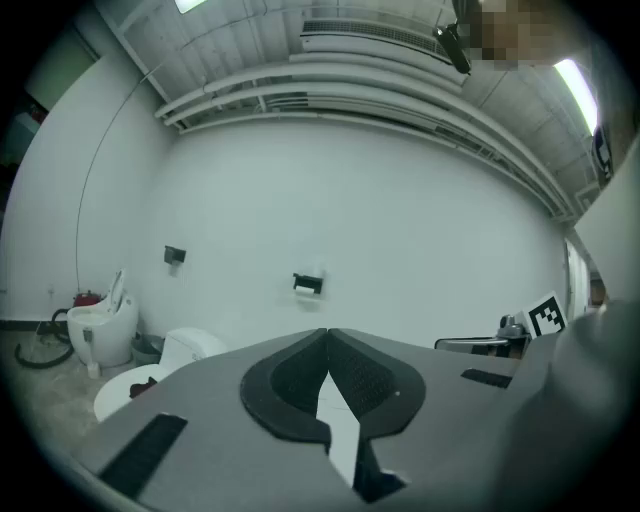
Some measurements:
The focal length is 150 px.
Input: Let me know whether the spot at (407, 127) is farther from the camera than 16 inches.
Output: yes
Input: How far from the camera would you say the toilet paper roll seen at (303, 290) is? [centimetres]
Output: approximately 84.6 centimetres
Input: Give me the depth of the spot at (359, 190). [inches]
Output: approximately 40.3 inches
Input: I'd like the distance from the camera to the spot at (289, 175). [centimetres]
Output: approximately 105.1 centimetres
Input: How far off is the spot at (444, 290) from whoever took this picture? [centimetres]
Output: approximately 90.7 centimetres
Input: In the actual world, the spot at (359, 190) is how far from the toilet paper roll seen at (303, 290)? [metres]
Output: approximately 0.790 metres
